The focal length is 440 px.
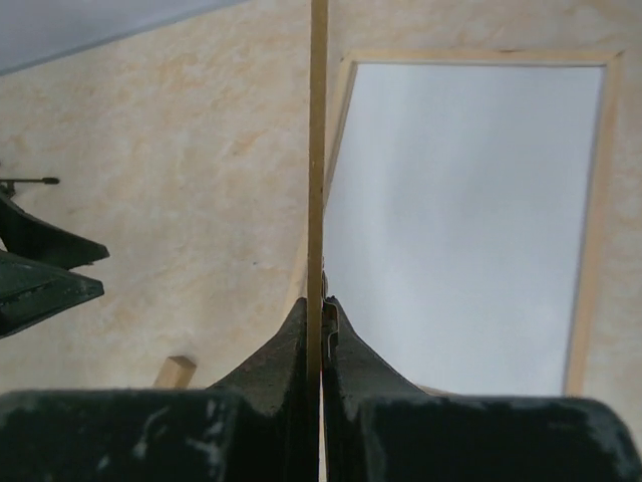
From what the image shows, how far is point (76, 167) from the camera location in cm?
73.8

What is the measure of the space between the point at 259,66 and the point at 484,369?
0.52 metres

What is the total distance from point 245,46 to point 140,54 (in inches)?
8.05

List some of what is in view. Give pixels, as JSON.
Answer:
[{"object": "plain brown backing board", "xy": [316, 151]}]

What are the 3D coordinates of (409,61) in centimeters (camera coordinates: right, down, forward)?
(11.9, -24.0, 57.9)

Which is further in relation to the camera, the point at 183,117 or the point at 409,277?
the point at 183,117

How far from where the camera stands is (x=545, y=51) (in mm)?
523

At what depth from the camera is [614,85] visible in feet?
1.61

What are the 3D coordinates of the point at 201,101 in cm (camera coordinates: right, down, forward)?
(-18.7, -21.6, 68.0)

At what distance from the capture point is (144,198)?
2.213ft

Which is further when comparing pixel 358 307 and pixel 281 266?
pixel 281 266

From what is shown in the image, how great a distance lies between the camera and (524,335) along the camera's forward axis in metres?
0.47

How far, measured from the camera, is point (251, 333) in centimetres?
57.0

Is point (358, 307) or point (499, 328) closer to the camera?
point (499, 328)

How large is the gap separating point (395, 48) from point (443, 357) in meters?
0.41

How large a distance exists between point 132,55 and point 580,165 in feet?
2.34

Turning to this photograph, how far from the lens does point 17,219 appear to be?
39.1 centimetres

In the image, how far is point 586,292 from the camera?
455 mm
